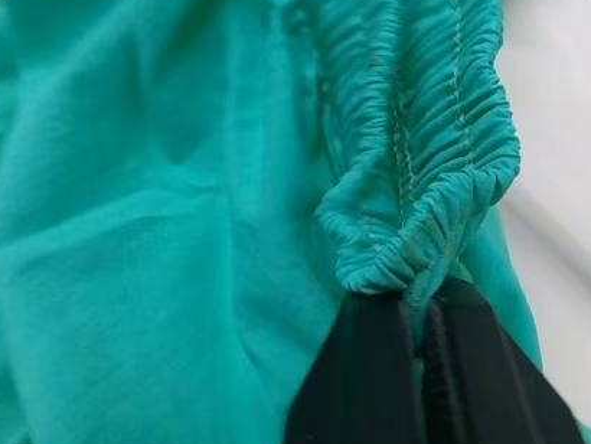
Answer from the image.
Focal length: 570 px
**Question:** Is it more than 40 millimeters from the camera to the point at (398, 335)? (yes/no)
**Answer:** Yes

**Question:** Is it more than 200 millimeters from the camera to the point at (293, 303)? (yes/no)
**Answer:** No

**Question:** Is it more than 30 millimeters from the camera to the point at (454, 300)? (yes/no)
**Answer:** Yes

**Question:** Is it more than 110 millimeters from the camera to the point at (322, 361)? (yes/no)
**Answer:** No

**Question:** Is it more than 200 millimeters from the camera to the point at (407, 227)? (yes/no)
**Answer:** No

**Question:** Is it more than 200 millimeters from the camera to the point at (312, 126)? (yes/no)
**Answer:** No

